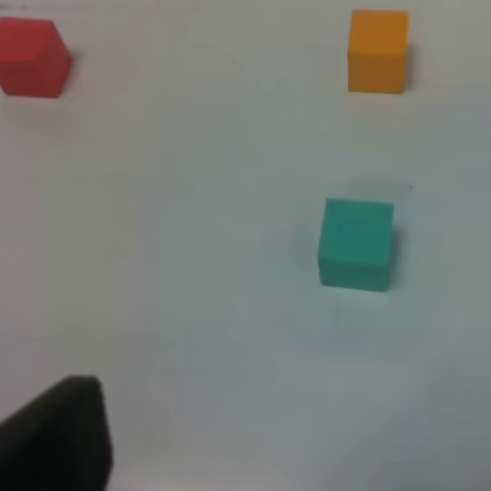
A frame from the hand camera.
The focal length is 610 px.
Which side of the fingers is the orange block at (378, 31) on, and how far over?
Estimate: 33 millimeters right.
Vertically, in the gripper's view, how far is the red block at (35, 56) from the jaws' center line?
You need 33 millimeters up.
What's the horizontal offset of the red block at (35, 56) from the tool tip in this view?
Something like 202 millimeters left.
